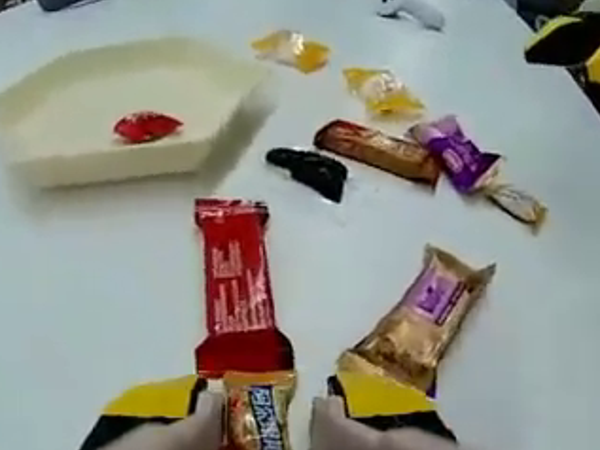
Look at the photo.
Point x=99, y=186 lies at roughly 22.9 centimeters from the camera.
Along the camera's viewing axis, point x=114, y=246 is 19.5 centimeters out.
Of point x=332, y=259 and point x=576, y=97, the one farther from the camera is point x=576, y=97.
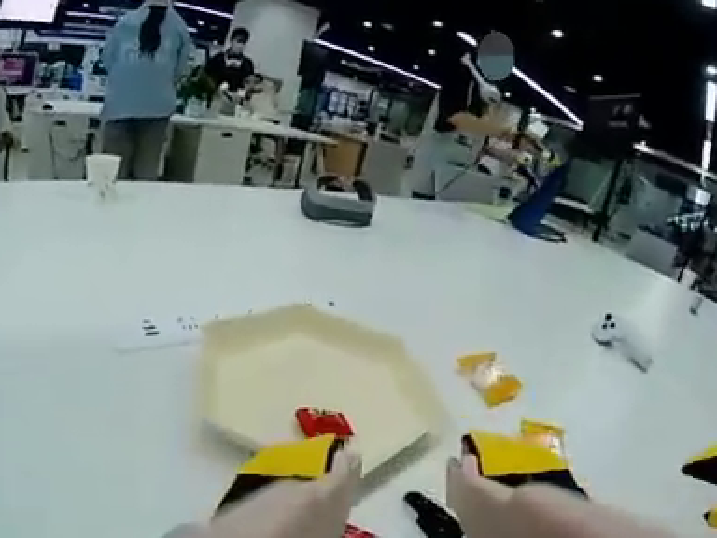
Point x=618, y=154 lies at roughly 155.8 centimeters from the camera.
Along the camera's viewing axis, point x=695, y=174 is 406.4 centimeters out.
Of point x=480, y=256 and point x=88, y=439, the one farther from the camera is point x=480, y=256.
